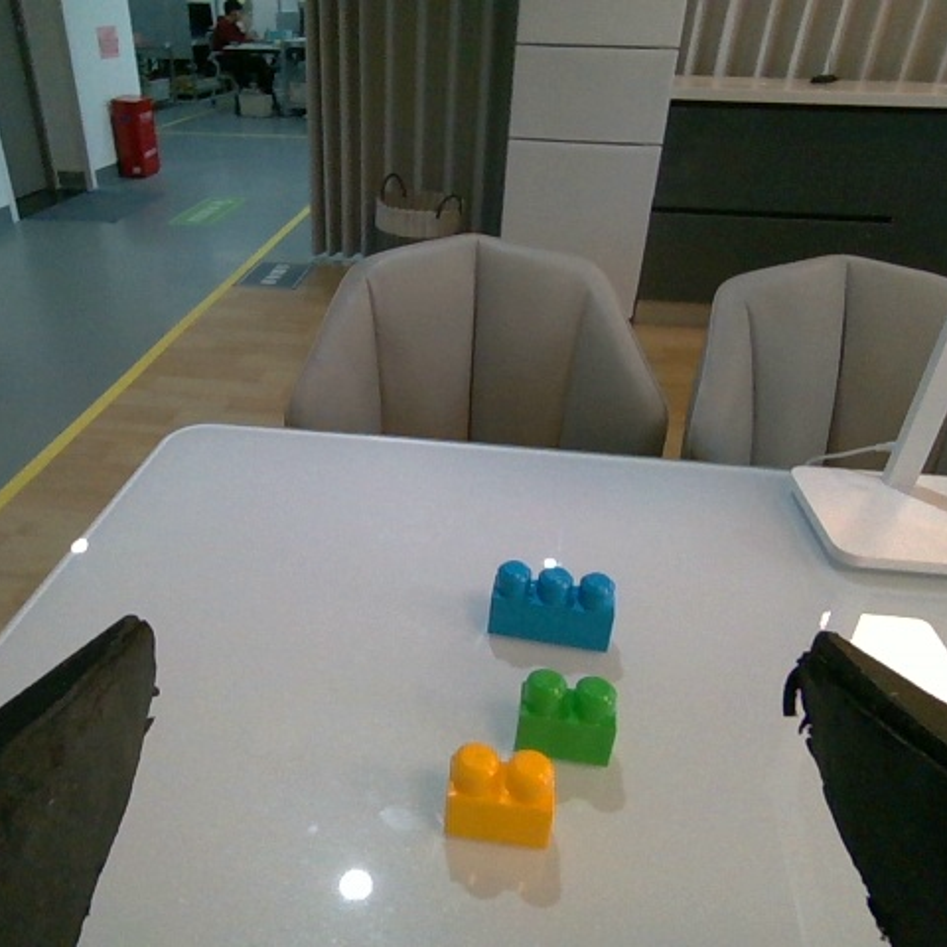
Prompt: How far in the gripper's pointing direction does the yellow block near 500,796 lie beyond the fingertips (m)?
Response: 0.224m

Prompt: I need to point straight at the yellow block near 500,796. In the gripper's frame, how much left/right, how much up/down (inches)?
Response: Right by 1.9in; down by 12.2in

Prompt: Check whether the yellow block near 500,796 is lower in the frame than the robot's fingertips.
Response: Yes

